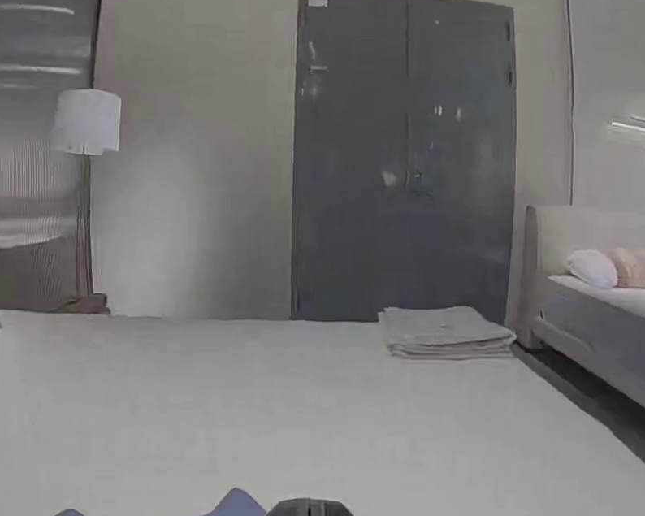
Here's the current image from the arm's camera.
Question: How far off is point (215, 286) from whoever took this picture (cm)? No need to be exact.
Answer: The camera is 291 cm from point (215, 286).

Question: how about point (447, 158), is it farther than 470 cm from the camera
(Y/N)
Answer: N.

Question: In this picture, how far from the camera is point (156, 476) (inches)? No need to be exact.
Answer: The camera is 20 in from point (156, 476).

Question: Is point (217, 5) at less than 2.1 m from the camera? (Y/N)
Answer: N.

